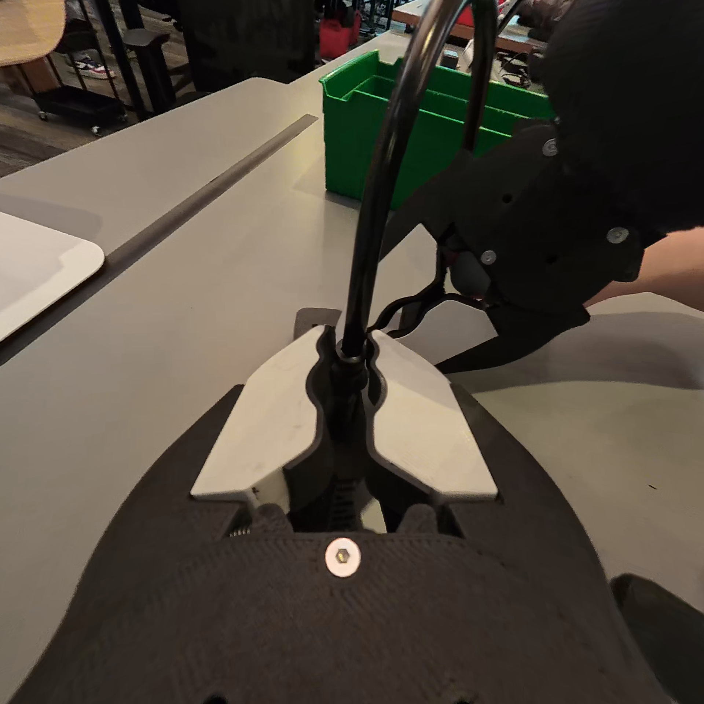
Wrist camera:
Query: What's the distance to the surface at (93,269) from the camera position?
Result: 231 millimetres
Query: What's the distance to the surface at (236,339) from the camera position?
Result: 218 millimetres
Query: What's the distance to the surface at (164,461) from the camera position?
Result: 71 millimetres
Query: What's the distance to the surface at (435,275) from the camera position?
Result: 141 millimetres
Query: What's the distance to the surface at (217,76) from the camera position?
Result: 1156 millimetres
